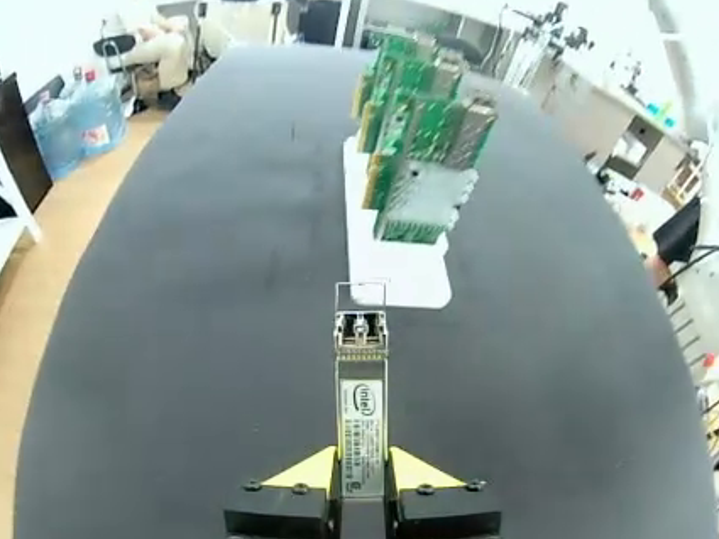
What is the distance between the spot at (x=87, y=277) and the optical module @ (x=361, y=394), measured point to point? 279 mm.
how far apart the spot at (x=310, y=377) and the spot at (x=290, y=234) 133 mm.
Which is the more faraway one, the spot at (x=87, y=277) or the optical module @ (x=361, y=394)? The spot at (x=87, y=277).
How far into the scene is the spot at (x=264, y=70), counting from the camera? 551 mm.
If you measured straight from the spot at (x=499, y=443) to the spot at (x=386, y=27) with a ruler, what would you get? 2971 mm.
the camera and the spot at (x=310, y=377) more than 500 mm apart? No.
